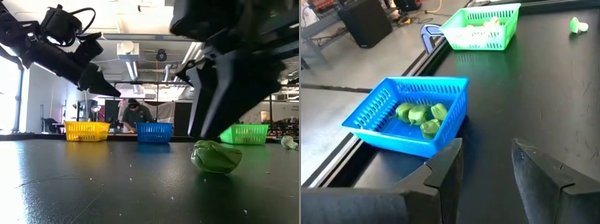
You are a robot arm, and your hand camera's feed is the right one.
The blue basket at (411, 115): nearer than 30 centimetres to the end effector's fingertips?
Yes.
